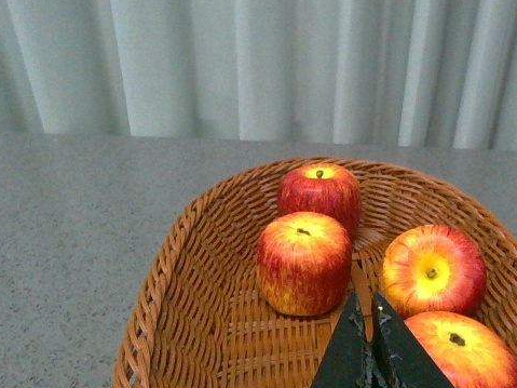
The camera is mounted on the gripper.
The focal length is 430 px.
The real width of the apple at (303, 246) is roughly 6.2 centimeters.
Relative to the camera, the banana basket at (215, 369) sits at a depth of 25.7 centimeters.
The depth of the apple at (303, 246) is 27.6 centimeters.
